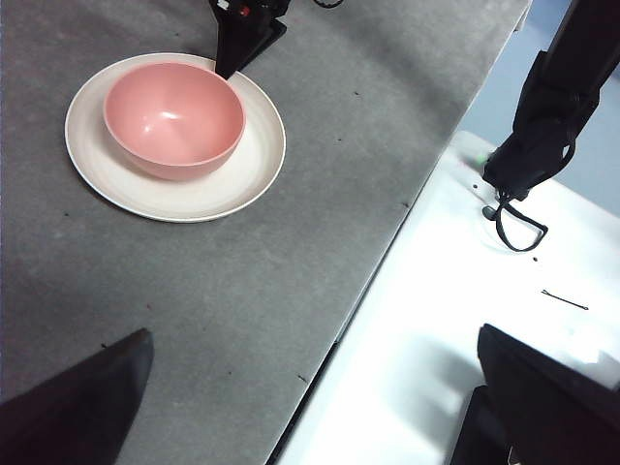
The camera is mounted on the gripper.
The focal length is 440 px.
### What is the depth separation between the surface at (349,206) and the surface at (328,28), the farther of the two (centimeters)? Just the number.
12.4

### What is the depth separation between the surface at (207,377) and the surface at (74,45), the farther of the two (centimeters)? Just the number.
11.9

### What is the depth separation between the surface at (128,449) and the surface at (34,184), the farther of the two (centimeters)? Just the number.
7.2

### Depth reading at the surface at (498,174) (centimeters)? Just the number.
49.6

